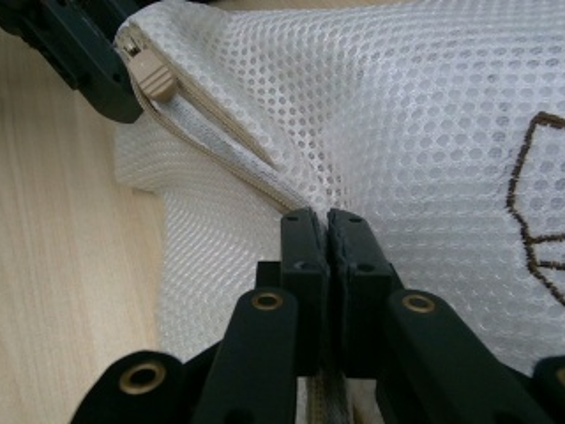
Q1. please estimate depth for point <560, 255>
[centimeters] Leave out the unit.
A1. 8.0

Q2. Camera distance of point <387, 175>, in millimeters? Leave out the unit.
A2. 94

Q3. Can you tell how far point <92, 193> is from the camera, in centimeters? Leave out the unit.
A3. 18.1

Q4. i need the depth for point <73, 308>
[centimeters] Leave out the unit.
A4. 15.0

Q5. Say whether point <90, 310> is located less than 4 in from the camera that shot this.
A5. nope

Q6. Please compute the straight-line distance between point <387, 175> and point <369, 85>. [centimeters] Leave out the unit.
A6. 2.4

